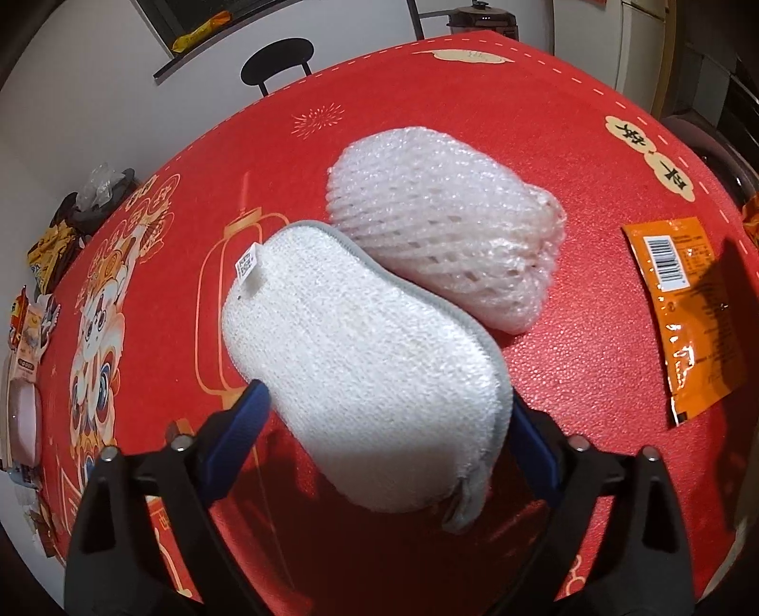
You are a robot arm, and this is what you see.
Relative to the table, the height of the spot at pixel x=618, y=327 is 0.0 cm.
